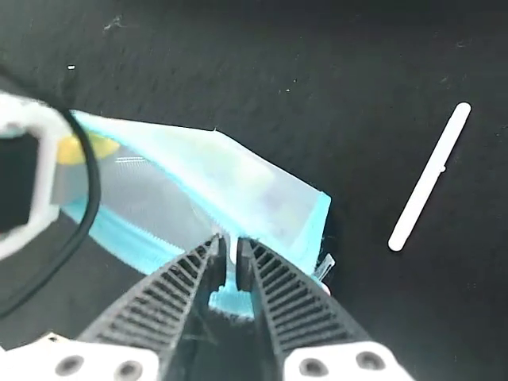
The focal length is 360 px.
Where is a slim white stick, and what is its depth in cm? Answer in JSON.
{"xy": [428, 178], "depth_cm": 29.6}
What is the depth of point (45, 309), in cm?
33.2
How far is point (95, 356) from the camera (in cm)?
7.5
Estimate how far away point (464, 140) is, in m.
0.298
